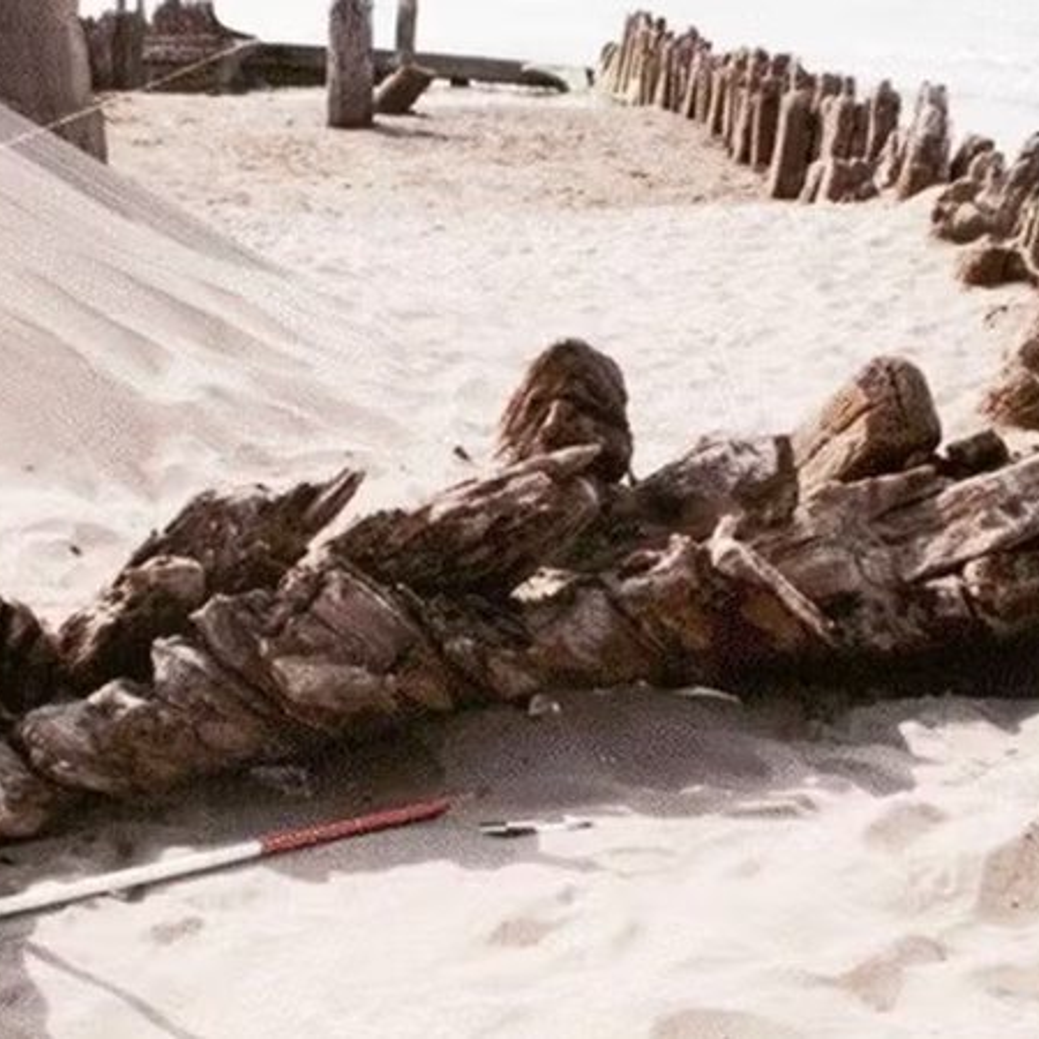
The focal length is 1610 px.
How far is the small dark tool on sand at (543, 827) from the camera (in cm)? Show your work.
Edges: (478, 831), (594, 825)
True size: about 26.0 cm
Size in pixels = sqrt((594 - 478)^2 + (831 - 825)^2) = 116 px
Depth = focal length * true size / size in pixels = 1610 * 26.0 / 116 = 360.9 cm
